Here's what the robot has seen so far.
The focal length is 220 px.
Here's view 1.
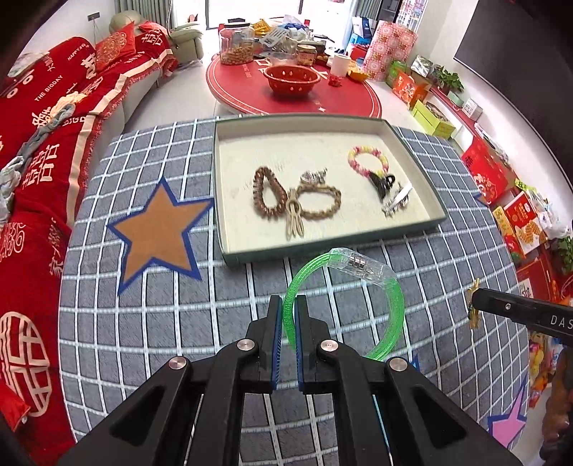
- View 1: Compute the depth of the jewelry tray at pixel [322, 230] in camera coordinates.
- It's roughly 24.5 centimeters from the lens.
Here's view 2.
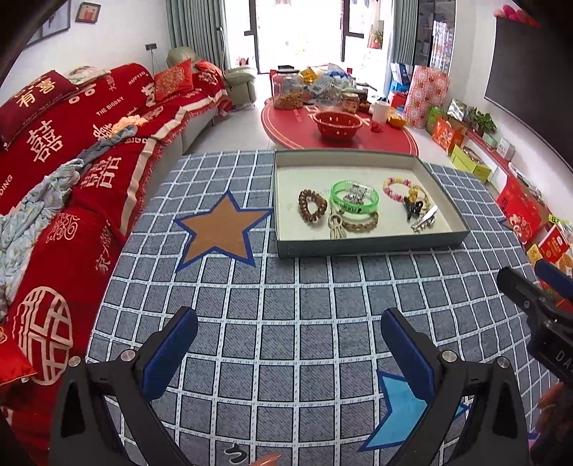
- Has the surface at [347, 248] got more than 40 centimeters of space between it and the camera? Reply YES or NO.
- NO
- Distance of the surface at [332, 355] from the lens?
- That's 19.7 centimeters.
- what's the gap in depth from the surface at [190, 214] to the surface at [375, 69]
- Estimated 246.5 centimeters.
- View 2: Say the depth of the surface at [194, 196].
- It's roughly 35.1 centimeters from the lens.
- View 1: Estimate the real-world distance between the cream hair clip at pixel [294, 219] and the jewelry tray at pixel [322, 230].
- About 3.3 centimeters.
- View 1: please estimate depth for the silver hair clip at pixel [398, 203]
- The depth is 26.9 centimeters.
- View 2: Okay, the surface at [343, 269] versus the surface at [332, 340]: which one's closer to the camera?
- The surface at [332, 340] is nearer the lens.
